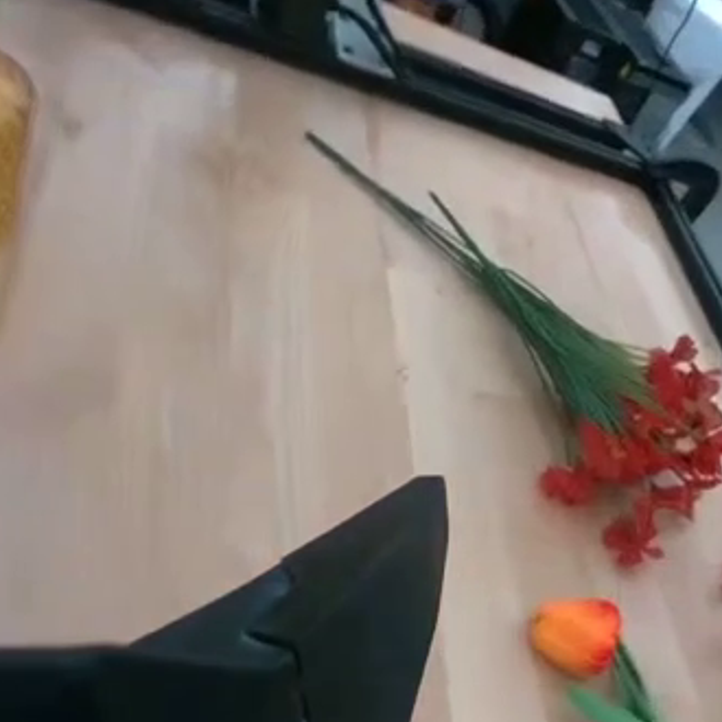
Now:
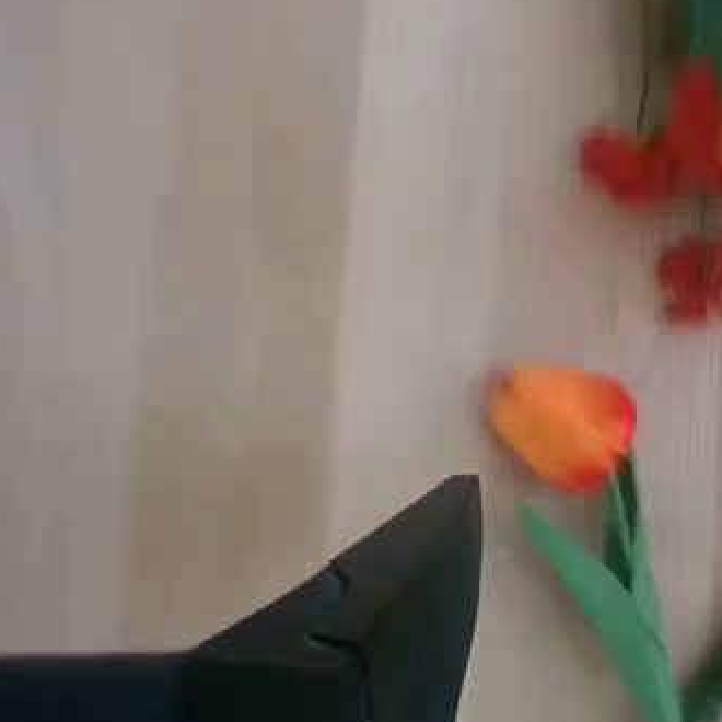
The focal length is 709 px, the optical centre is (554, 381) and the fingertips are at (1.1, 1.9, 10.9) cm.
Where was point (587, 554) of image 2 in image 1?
[618, 709]
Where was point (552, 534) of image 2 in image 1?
[593, 705]
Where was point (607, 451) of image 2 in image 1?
[611, 633]
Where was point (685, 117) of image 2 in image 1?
[591, 450]
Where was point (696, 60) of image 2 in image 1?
[588, 420]
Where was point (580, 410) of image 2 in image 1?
[589, 614]
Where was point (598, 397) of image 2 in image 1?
[596, 606]
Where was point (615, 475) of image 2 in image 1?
[620, 654]
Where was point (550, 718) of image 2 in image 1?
out of view
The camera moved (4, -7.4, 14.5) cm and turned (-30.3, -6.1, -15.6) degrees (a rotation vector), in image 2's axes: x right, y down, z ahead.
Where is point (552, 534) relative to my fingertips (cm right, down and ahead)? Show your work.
In image 1: (593, 705)
Lens distortion: small
Without the rotation = (593, 705) rotated by (30.3, 6.1, 15.6) degrees = (631, 323)
Parallax in y = 323 - 534 = -211 px
Pixels from centre = 323 - 381 = -58 px
Depth = (focal length × move down - pixels from centre × move ahead) / parallax = (709 × (-7.4) - (-58) × 14.5) / (-211) = (-5246.6 - (-841)) / (-211) = -4405.6 / (-211) = 20.9 cm
Right of the camera = (x - centre x) × depth / focal length = (552 - 554) × 20.9 / 709 = -0.1 cm
Down from the camera = (y - centre y) × depth / focal length = (534 - 381) × 20.9 / 709 = 4.5 cm
From the fingertips = (right, down, depth) - fingertips = (-0.1, 4.5, 20.9) - (1.1, 1.9, 10.9) = (-1.2, 2.6, 10.0) cm
Would closing now pinch that exact spot? no
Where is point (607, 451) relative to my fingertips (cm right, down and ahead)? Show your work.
In image 1: (611, 633)
Lens distortion: small
Without the rotation = (611, 633) rotated by (30.3, 6.1, 15.6) degrees = (667, 268)
Parallax in y = 268 - 451 = -183 px
Pixels from centre = 268 - 381 = -113 px
Depth = (focal length × move down - pixels from centre × move ahead) / parallax = (709 × (-7.4) - (-113) × 14.5) / (-183) = (-5246.6 - (-1638.5)) / (-183) = -3608.1 / (-183) = 19.7 cm
Right of the camera = (x - centre x) × depth / focal length = (607 - 554) × 19.7 / 709 = 1.5 cm
Down from the camera = (y - centre y) × depth / focal length = (451 - 381) × 19.7 / 709 = 1.9 cm
From the fingertips = (right, down, depth) - fingertips = (1.5, 1.9, 19.7) - (1.1, 1.9, 10.9) = (0.4, 0.0, 8.8) cm
Would closing now pinch that exact spot? no
